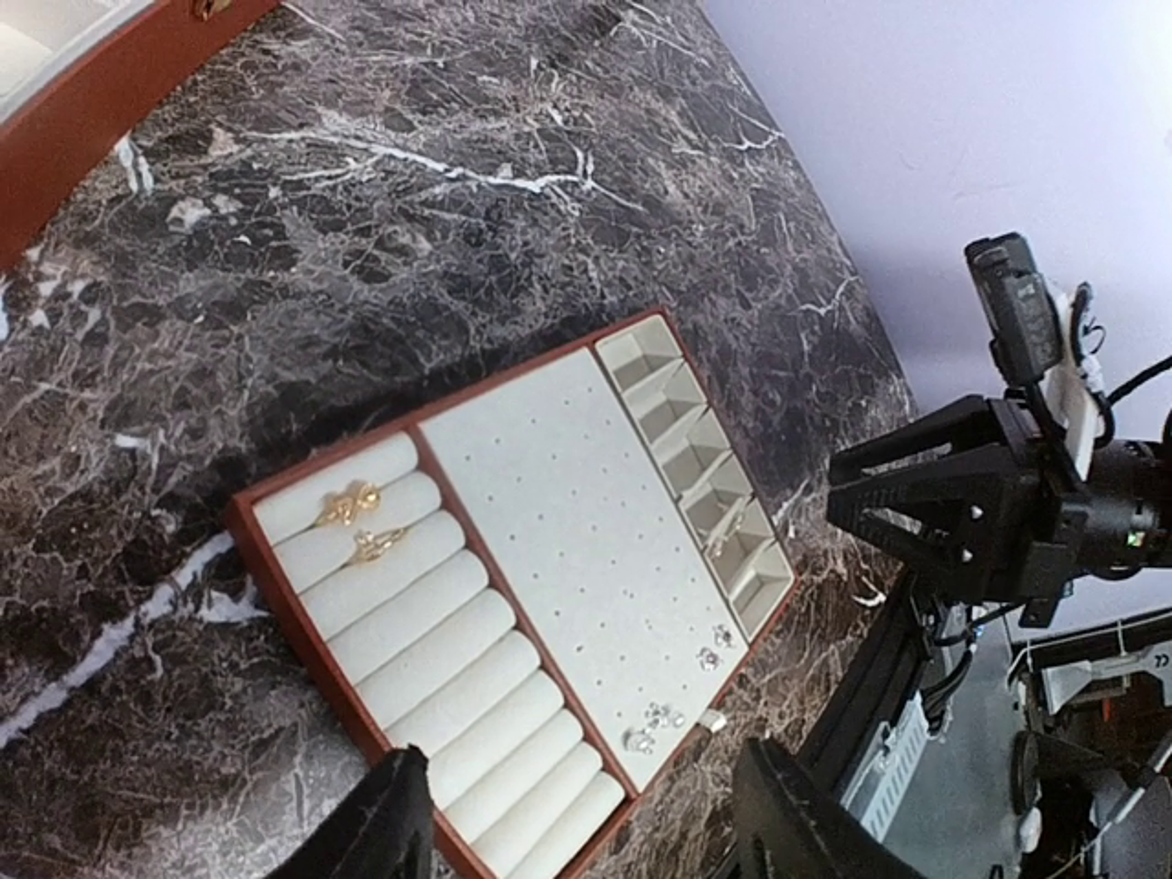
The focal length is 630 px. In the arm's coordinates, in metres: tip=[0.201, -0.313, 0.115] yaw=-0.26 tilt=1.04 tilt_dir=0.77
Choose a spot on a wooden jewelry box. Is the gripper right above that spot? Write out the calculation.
Wooden jewelry box: pixel (522, 577)
Going straight down, the gripper lands at: (380, 741)
Offset right in the image ≈ 0.044 m
Offset up in the image ≈ 0.051 m
Image right, in the arm's axes = (cos(yaw), sin(yaw)) = (cos(-0.26), sin(-0.26)) = (0.966, -0.257)
Image up, in the arm's axes = (-sin(yaw), cos(yaw)) = (0.257, 0.966)
Move = offset right × image right + offset up × image up = 0.044 × (0.966, -0.257) + 0.051 × (0.257, 0.966) = (0.056, 0.038) m
New position = tip + move = (0.201, -0.313) + (0.056, 0.038) = (0.257, -0.275) m
Length of the move = √(0.056² + 0.038²) = 0.068 m
Lined up (within 0.02 m)? 0.068 ≥ 0.02, so no
